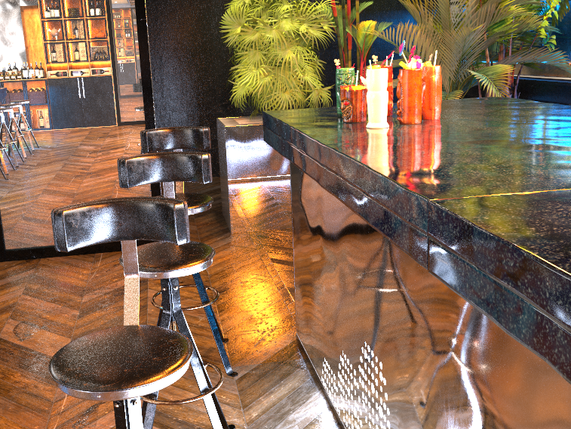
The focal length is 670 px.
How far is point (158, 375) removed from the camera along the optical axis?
1.41 metres

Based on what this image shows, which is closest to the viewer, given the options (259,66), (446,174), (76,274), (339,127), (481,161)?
(446,174)

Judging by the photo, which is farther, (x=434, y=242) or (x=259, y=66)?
(x=259, y=66)

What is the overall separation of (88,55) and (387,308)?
354 cm

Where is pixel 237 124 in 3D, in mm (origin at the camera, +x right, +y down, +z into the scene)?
(-391, -729, 5386)

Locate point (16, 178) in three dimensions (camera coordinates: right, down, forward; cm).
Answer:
(-197, -26, 482)

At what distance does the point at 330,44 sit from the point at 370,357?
241 inches

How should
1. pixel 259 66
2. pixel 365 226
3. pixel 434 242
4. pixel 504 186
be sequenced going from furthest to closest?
1. pixel 259 66
2. pixel 365 226
3. pixel 504 186
4. pixel 434 242

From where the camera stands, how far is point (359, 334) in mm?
2269

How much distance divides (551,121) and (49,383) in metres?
2.40

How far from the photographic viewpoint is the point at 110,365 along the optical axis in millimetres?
1439

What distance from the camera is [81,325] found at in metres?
3.71

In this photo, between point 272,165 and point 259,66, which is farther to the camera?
point 272,165

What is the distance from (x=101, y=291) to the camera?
424 cm

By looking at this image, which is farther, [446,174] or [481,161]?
[481,161]

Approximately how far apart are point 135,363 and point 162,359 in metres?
0.06

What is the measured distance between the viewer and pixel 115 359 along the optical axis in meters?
1.46

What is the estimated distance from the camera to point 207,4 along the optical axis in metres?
7.41

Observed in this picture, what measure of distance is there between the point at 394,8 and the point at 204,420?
6240 millimetres

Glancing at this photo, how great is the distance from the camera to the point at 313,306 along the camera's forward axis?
9.74 ft

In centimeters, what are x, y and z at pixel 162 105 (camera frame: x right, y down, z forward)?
(-140, -124, 757)

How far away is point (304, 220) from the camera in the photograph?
3005 mm

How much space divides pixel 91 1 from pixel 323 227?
2.94 meters
